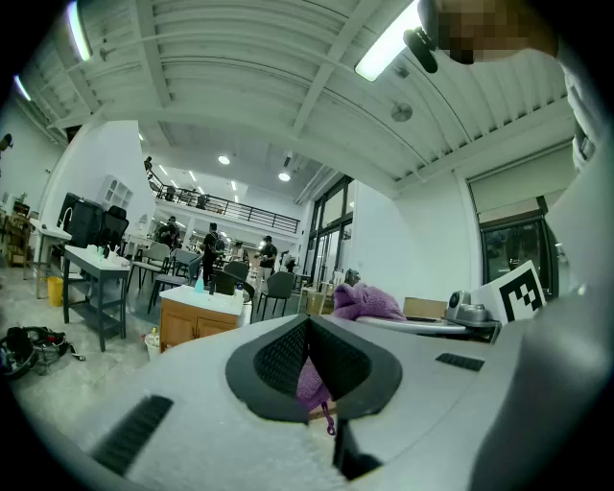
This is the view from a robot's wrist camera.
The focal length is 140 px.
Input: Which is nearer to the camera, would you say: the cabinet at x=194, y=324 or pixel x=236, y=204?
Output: The cabinet at x=194, y=324
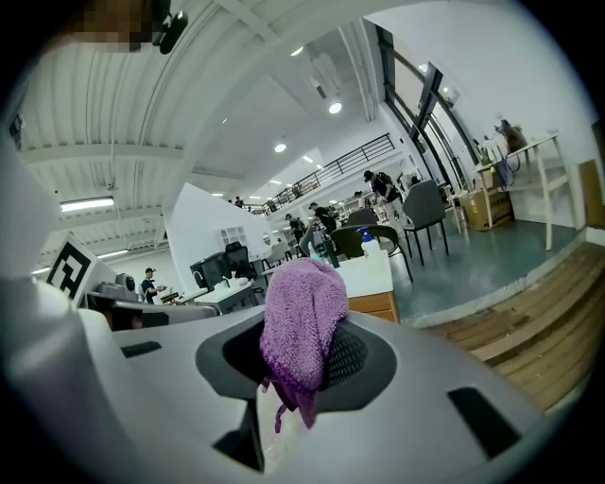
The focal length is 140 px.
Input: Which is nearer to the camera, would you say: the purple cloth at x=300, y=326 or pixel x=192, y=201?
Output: The purple cloth at x=300, y=326
